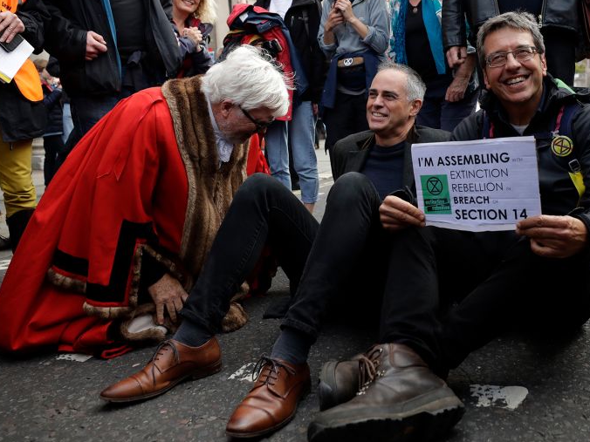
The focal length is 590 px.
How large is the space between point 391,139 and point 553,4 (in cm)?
118

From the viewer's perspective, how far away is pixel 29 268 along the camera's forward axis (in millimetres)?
2369

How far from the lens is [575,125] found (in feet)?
6.46

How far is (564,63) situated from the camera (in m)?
3.06

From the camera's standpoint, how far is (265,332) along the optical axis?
256 centimetres

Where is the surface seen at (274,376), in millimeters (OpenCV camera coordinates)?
(-60, 465, 1803)

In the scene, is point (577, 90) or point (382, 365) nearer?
point (382, 365)

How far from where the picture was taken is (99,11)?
354 centimetres

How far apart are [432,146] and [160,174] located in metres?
1.16

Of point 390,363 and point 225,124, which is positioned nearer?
point 390,363

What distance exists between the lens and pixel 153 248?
240 centimetres

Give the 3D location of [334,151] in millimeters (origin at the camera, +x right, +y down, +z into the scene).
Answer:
(197, -345, 2908)

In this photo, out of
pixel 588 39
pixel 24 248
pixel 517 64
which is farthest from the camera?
pixel 588 39

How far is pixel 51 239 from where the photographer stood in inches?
94.1

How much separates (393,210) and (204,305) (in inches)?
28.3

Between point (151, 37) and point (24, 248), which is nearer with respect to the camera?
point (24, 248)

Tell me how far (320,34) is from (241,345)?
2788 mm

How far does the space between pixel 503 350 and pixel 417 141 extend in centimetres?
104

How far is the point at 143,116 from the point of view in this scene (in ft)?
7.79

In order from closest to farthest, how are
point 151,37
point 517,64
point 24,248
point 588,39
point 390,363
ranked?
point 390,363 < point 517,64 < point 24,248 < point 588,39 < point 151,37

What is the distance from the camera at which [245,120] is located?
2.47m

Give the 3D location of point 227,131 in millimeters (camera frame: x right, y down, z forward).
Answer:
(-282, -378, 2505)

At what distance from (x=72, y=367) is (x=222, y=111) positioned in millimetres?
1147
